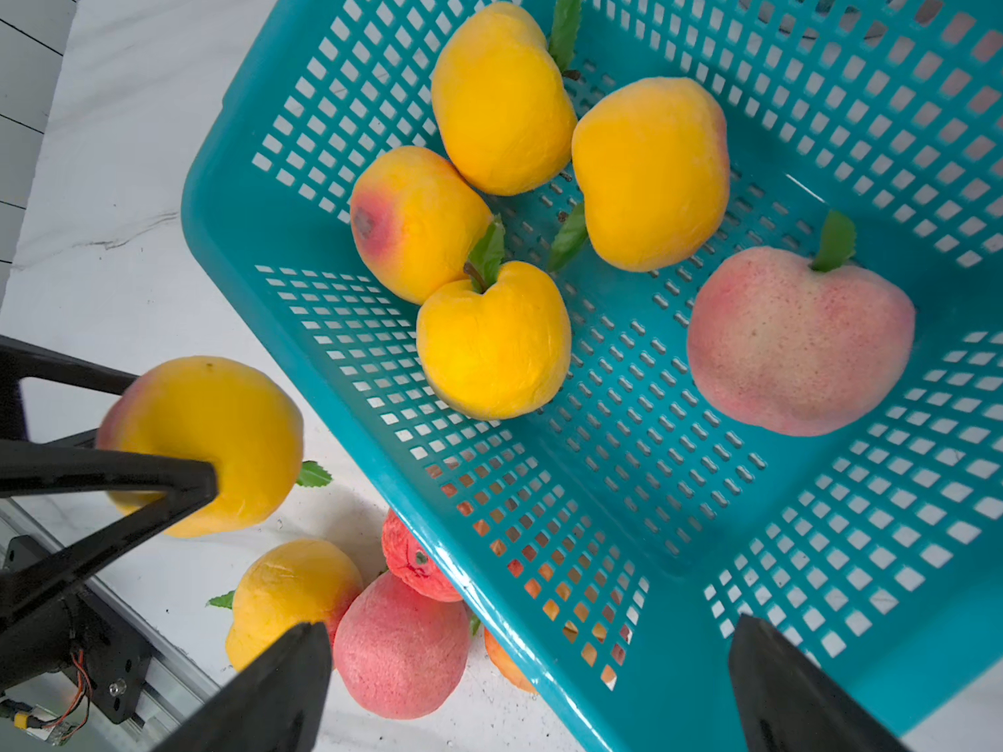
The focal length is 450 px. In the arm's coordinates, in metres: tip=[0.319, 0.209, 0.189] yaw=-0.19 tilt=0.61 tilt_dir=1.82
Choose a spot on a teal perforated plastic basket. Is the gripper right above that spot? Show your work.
Teal perforated plastic basket: at (620, 519)
Spot straight below the gripper: (616, 515)
Error right in the image ~ 0.001 m
Error up in the image ~ -0.002 m
Image right, in the arm's axes = (cos(yaw), sin(yaw)) = (cos(-0.19), sin(-0.19)) = (0.982, -0.189)
Image up, in the arm's axes = (-sin(yaw), cos(yaw)) = (0.189, 0.982)
Move = error right * image right + error up * image up = 0.001 * (0.982, -0.189) + (-0.002) * (0.189, 0.982) = (0.001, -0.002) m
New position = tip + move = (0.319, 0.209) + (0.001, -0.002) = (0.320, 0.207) m
Length of the move = sqrt(0.001**2 + (-0.002)**2) = 0.002 m
Lined up (within 0.02 m)? 0.002 < 0.02, so yes
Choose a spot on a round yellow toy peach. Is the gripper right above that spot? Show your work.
Round yellow toy peach: at (202, 408)
Spot straight below the gripper: (616, 515)
Error right in the image ~ -0.151 m
Error up in the image ~ 0.051 m
Image right, in the arm's axes = (cos(yaw), sin(yaw)) = (cos(-0.19), sin(-0.19)) = (0.982, -0.189)
Image up, in the arm's axes = (-sin(yaw), cos(yaw)) = (0.189, 0.982)
Move = error right * image right + error up * image up = -0.151 * (0.982, -0.189) + 0.051 * (0.189, 0.982) = (-0.139, 0.079) m
New position = tip + move = (0.319, 0.209) + (-0.139, 0.079) = (0.180, 0.288) m
Length of the move = sqrt((-0.139)**2 + 0.079**2) = 0.160 m
Lined up (within 0.02 m)? 0.160 >= 0.02, so no
